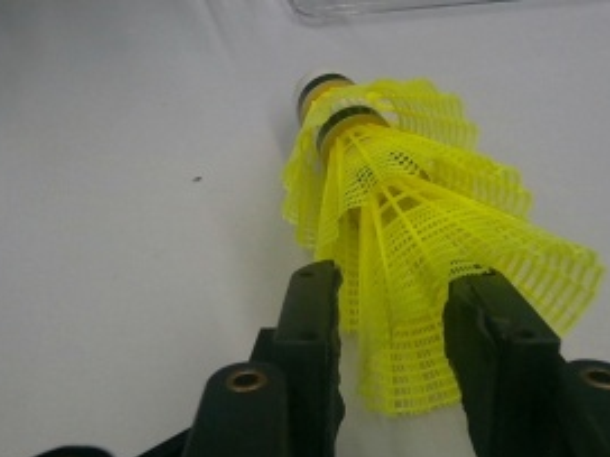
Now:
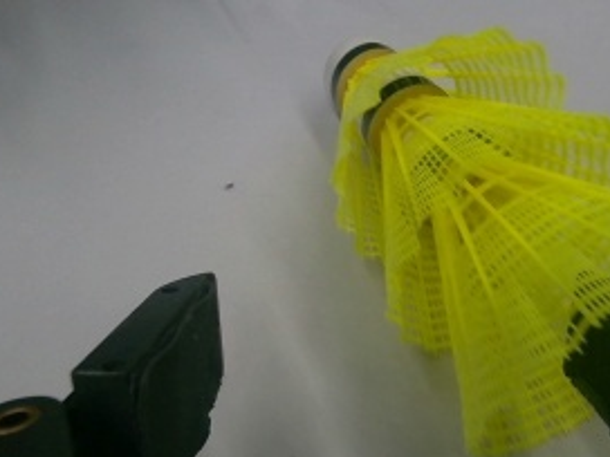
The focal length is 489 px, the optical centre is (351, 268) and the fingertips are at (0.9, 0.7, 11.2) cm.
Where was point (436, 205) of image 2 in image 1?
[363, 208]
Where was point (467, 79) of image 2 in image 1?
[407, 116]
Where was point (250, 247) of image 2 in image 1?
[207, 233]
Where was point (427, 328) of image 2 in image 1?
[345, 302]
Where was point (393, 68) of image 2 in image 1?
[349, 97]
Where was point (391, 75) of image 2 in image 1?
[346, 102]
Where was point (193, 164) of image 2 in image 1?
[168, 156]
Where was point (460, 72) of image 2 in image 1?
[403, 110]
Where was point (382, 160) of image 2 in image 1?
[327, 169]
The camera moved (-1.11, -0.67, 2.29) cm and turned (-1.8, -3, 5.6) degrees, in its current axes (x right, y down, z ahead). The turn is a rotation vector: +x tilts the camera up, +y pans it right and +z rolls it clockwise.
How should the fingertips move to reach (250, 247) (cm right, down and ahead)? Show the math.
Match in image 1: (207, 233)
Lens distortion: small
Without the rotation = (207, 233) rotated by (1.8, 3, -5.6) degrees = (231, 231)
Shift in x = 231 - 250 = -19 px
Pixels from centre = 231 - 351 = -120 px
Depth = (focal length * move right - pixels from centre * move ahead) / shift = (489 * (-1.11) - (-120) * 2.29) / (-19) = (-542.79 - (-274.8)) / (-19) = -267.99 / (-19) = 14.1 cm
Right of the camera = (x - centre x) * depth / focal length = (250 - 351) * 14.1 / 489 = -2.9 cm
Down from the camera = (y - centre y) * depth / focal length = (247 - 268) * 14.1 / 489 = -0.6 cm
Offset = (right, down, depth) - fingertips = (-2.9, -0.6, 14.1) - (0.9, 0.7, 11.2) = (-3.8, -1.3, 2.9) cm
If I closed now, would that point be between the fingertips? no
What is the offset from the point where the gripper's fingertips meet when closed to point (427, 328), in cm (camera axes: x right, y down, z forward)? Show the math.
Match in image 1: (345, 302)
Lens distortion: small
Without the rotation = (345, 302) rotated by (1.8, 3, -5.6) degrees = (373, 286)
Shift in x = 373 - 427 = -54 px
Pixels from centre = 373 - 351 = 22 px
Depth = (focal length * move right - pixels from centre * move ahead) / shift = (489 * (-1.11) - 22 * 2.29) / (-54) = (-542.79 - 50.38) / (-54) = -593.17 / (-54) = 11.0 cm
Right of the camera = (x - centre x) * depth / focal length = (427 - 351) * 11.0 / 489 = 1.7 cm
Down from the camera = (y - centre y) * depth / focal length = (328 - 268) * 11.0 / 489 = 1.3 cm
Offset = (right, down, depth) - fingertips = (1.7, 1.3, 11.0) - (0.9, 0.7, 11.2) = (0.8, 0.6, -0.2) cm
If I closed now, would that point be between the fingertips? yes
